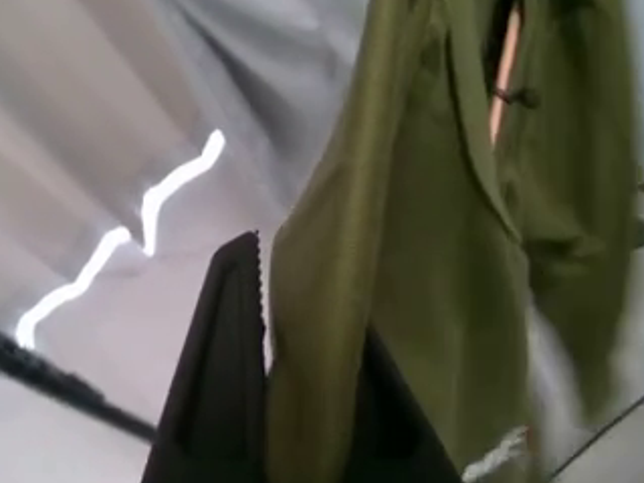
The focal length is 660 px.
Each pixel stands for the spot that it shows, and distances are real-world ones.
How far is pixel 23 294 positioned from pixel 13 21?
594 mm

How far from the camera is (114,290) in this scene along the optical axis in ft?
4.596

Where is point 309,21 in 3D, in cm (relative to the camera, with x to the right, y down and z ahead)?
(-1.6, -23.1, 70.2)

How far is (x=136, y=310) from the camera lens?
53.41 inches

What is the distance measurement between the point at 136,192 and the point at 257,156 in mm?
655

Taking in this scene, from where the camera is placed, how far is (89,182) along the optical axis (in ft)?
4.343

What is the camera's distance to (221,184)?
145.9cm

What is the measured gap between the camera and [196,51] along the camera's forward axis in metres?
0.746

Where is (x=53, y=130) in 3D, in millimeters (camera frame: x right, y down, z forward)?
(-517, -216, 1201)

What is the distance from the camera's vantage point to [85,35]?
115.9 centimetres

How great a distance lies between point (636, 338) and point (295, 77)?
2.167ft

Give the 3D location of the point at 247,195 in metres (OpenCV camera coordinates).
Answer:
(-0.166, -0.100, 1.419)

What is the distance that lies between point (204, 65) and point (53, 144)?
1.943ft

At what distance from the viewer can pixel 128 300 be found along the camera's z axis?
1376 millimetres

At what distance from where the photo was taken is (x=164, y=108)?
1.364 m

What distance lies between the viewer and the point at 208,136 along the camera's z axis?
1489 millimetres

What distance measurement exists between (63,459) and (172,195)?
62.6cm
